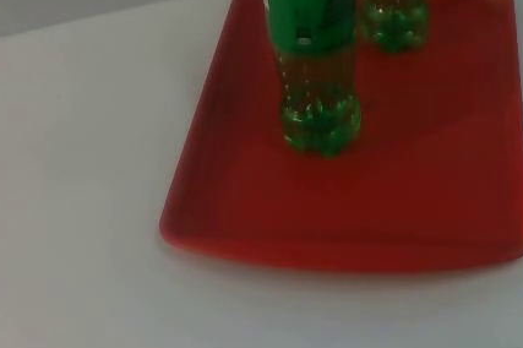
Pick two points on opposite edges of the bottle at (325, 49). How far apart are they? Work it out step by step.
Physical size: about 5.4 cm
Opposite edges: (274, 51), (354, 48)
Size in the image = sqrt((354 - 274)^2 + (51 - 48)^2) = 80 px
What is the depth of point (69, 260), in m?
0.512
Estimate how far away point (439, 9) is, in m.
0.696
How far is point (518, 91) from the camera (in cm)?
61.0
